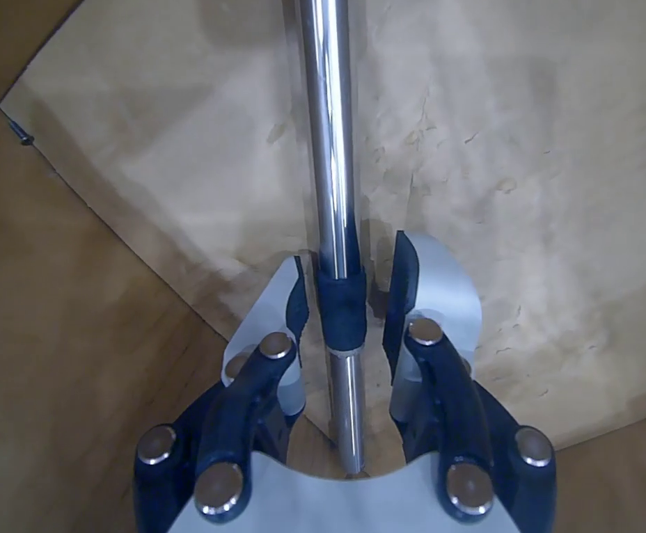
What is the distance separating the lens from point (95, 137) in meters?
0.132

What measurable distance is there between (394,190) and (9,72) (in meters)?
0.147

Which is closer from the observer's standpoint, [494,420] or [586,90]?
[494,420]

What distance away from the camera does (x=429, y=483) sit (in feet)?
0.211

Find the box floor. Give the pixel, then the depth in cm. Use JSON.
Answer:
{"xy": [552, 153], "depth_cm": 11.0}

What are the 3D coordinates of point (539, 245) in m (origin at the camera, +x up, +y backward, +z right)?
(0.007, -0.128, 0.089)

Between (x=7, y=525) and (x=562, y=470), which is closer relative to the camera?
(x=7, y=525)

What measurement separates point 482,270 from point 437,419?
0.086m

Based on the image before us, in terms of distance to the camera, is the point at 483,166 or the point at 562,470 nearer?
the point at 483,166

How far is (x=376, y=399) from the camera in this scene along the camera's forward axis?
18.6 cm

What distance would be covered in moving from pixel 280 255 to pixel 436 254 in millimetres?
70

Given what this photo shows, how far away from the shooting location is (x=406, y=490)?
6.4cm

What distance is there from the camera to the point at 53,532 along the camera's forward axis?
0.101m

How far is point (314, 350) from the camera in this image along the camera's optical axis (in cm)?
17.2

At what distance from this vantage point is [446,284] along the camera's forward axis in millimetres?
98

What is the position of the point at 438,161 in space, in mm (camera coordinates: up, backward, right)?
(37, -118, 42)

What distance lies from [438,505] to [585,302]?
0.125 metres

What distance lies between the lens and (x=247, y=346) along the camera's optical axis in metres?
0.097

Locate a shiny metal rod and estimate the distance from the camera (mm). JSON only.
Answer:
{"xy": [324, 83], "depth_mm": 101}
